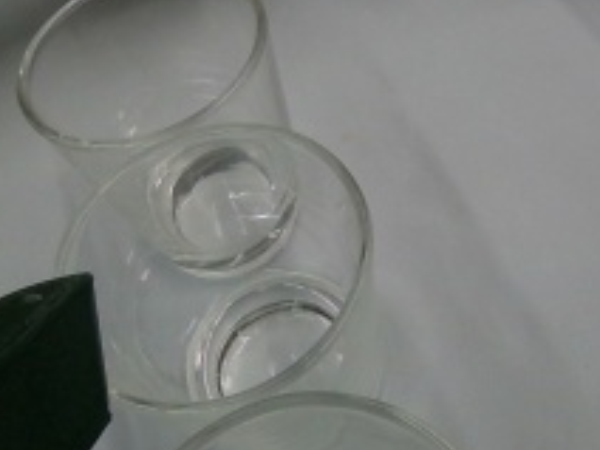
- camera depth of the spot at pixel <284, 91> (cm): 28.1
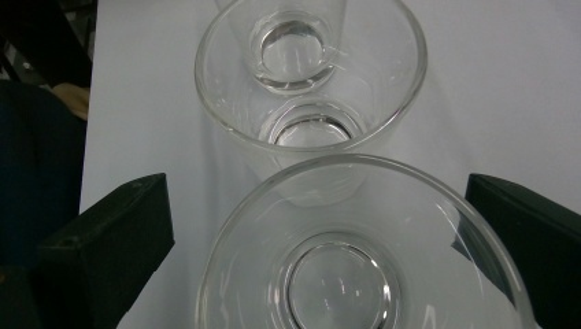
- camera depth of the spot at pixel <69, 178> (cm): 19.8
